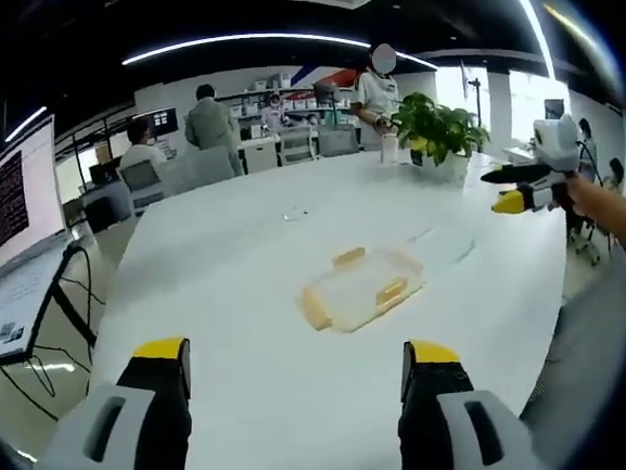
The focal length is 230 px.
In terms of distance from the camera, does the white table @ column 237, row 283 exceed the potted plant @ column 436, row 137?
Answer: nope
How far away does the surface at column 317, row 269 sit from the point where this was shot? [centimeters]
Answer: ~38.3 cm
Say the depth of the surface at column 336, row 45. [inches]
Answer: ~168.4 in
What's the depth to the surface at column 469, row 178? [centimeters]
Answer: ~80.7 cm
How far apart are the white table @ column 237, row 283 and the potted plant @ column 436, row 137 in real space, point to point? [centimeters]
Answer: ~75.3 cm
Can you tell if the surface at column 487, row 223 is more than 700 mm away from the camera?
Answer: nope
